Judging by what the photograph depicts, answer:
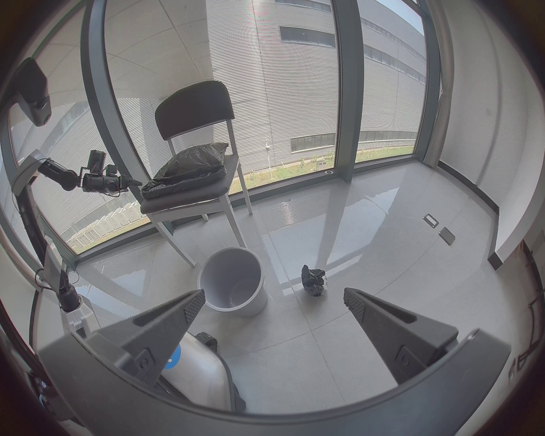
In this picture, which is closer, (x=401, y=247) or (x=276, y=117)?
(x=401, y=247)

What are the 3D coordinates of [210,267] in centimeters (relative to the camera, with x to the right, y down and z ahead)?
(-23.5, 18.9, 52.3)

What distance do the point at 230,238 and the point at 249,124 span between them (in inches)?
28.18

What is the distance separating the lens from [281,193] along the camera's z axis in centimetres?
111.8

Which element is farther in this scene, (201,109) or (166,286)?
(166,286)

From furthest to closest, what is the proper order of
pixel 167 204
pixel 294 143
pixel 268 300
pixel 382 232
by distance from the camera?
pixel 294 143 → pixel 382 232 → pixel 268 300 → pixel 167 204

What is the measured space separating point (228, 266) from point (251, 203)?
58.6cm

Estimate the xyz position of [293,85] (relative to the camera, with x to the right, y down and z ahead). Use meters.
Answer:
(0.132, -0.820, 0.707)

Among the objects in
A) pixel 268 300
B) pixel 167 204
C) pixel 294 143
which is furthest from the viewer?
pixel 294 143

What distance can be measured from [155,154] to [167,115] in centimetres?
31.0

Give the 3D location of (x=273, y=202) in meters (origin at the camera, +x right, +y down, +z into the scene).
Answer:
(0.012, -0.117, 1.059)

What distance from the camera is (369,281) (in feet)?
1.883

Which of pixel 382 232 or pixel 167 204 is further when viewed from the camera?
pixel 382 232

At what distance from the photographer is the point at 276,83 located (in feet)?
2.241

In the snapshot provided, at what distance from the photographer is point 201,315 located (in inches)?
22.41

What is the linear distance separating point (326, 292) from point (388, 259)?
1.257 ft

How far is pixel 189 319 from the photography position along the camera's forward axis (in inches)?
2.74

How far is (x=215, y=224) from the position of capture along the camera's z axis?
976mm

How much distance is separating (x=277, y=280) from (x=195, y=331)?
1.496ft

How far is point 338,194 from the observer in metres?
1.032

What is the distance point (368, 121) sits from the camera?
985 millimetres

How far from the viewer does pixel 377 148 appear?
47.43 inches

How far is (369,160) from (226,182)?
1.475 m
